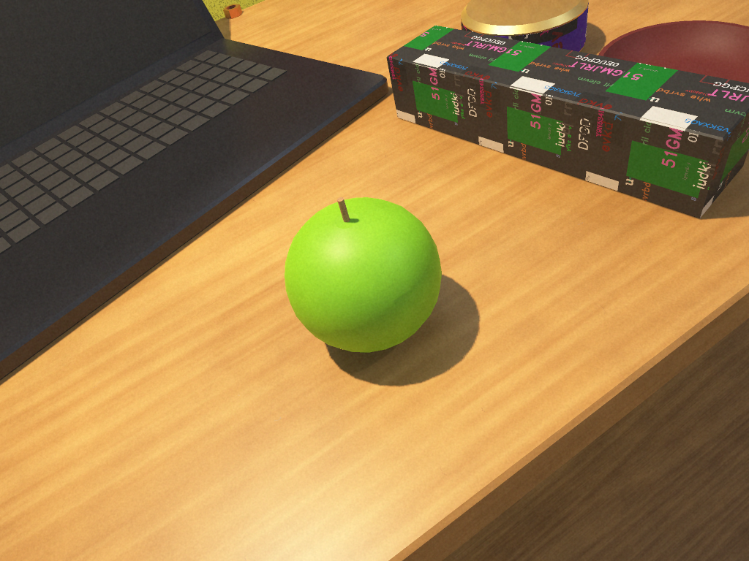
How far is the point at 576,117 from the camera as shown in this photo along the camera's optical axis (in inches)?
10.43

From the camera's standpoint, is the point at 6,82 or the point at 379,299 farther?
the point at 6,82

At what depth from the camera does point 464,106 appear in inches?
12.37

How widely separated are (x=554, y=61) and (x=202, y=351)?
23.5cm

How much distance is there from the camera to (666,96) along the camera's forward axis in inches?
9.80

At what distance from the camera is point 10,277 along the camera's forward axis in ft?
1.01

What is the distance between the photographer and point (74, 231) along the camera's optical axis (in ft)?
1.07

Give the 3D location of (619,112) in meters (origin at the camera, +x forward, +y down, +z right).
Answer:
(0.248, -0.076, 0.111)

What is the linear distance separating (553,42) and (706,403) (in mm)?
890

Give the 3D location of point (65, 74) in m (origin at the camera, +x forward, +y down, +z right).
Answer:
(0.430, -0.163, -0.244)

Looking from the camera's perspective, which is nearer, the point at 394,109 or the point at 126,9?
the point at 394,109

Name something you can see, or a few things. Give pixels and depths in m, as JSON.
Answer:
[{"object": "box", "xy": [579, 113], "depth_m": 0.262}]

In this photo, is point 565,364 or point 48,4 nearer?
point 565,364

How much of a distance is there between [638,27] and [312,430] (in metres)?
0.36

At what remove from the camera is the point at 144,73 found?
0.47 meters

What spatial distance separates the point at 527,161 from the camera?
30.6 cm

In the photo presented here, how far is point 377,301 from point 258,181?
171 millimetres

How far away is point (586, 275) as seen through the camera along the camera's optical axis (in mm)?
242
